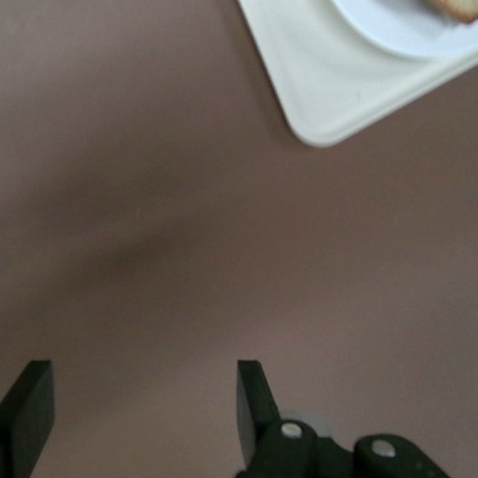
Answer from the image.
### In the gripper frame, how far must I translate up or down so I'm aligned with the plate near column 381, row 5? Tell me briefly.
Around 19.7 cm up, I think.

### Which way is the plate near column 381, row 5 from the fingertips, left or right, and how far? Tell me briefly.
It comes to 17.6 cm right.

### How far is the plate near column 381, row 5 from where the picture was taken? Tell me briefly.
The plate near column 381, row 5 sits about 38.9 cm away.

